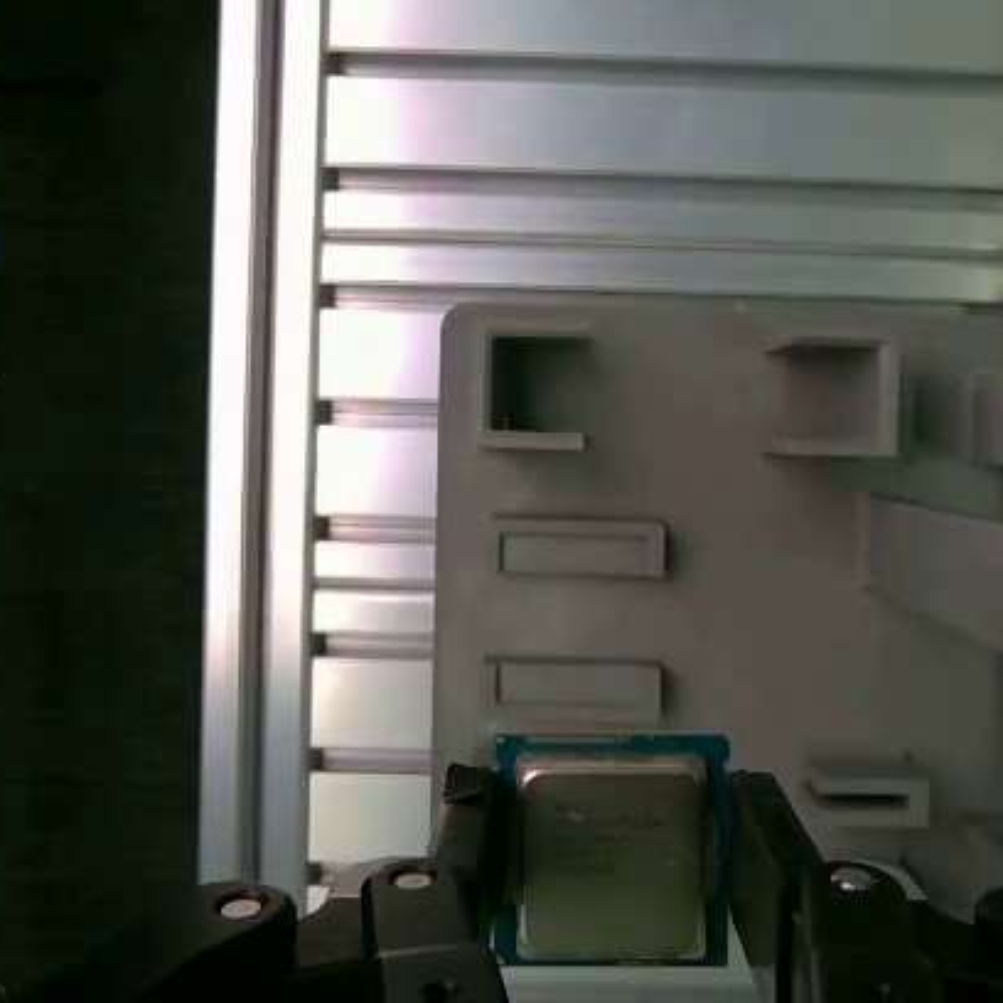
Does the small square silver-grey cpu measure wider than 1 cm across? -> yep
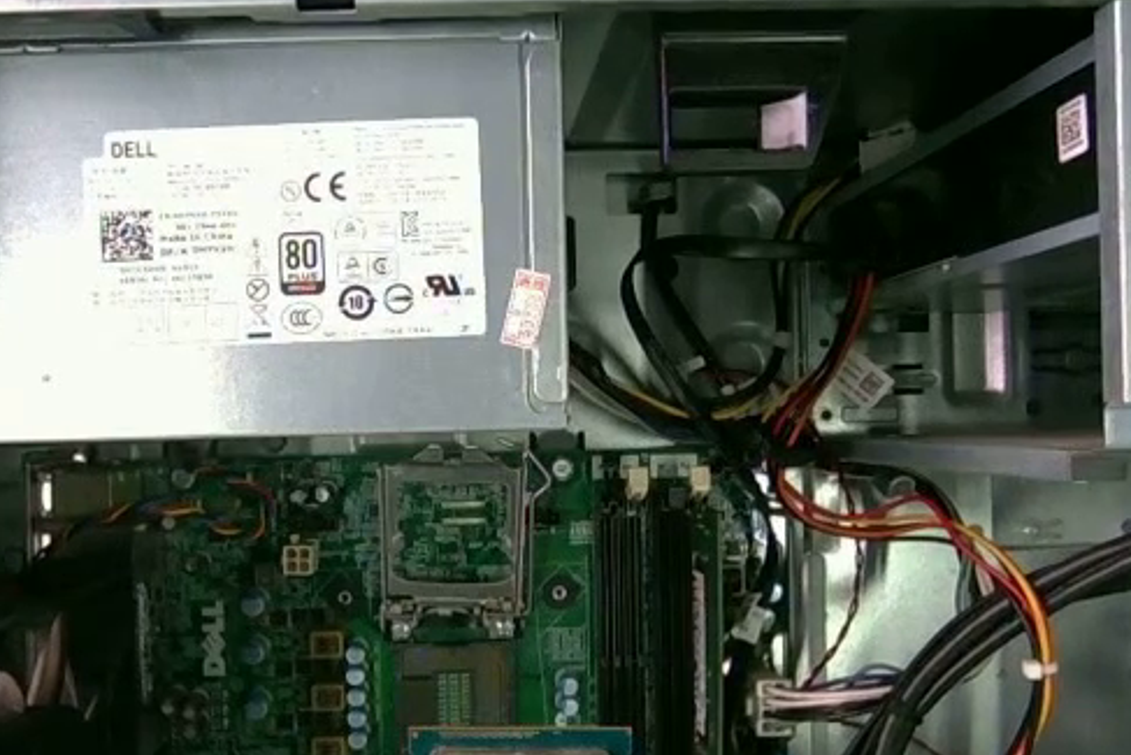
Does the white label at <291, 233> measure wider than 3 cm across? -> yep
